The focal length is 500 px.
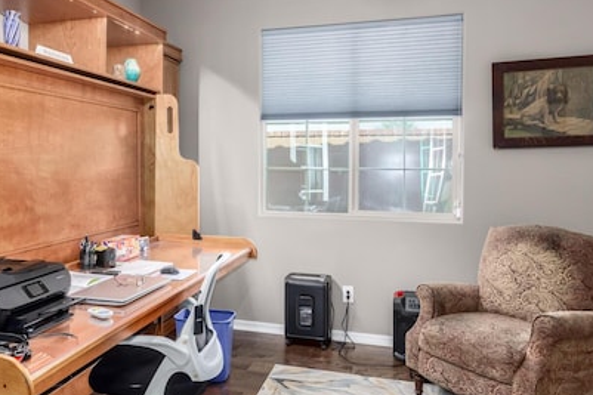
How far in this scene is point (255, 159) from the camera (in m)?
3.67

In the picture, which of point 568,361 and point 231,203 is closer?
point 568,361

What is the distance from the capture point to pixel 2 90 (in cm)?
189

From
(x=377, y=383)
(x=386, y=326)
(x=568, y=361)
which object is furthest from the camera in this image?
(x=386, y=326)

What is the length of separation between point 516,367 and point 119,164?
2.20 metres

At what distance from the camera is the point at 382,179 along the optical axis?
3.62 m

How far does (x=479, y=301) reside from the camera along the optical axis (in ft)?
9.93

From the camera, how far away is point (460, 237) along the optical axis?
3461 millimetres

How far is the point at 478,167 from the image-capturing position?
341cm

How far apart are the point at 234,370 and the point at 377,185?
1.56 m

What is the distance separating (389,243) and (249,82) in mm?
1500

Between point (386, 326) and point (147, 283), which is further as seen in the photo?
point (386, 326)

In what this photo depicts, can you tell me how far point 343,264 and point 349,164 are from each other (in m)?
0.69

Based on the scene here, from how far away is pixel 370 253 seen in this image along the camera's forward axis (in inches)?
141

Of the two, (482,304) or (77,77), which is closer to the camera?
(77,77)

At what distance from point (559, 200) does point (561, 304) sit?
795 mm

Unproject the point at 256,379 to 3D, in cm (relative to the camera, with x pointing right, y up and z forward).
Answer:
(-24, -104, 297)

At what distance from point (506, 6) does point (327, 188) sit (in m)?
1.62

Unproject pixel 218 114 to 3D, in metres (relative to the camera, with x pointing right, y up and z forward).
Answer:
(-0.59, 0.62, 3.68)

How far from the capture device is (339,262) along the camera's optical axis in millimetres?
3616

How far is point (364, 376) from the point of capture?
3083 millimetres

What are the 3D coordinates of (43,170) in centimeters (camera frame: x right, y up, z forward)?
(-116, 12, 217)

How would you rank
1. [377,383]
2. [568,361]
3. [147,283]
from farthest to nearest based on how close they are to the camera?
[377,383]
[568,361]
[147,283]
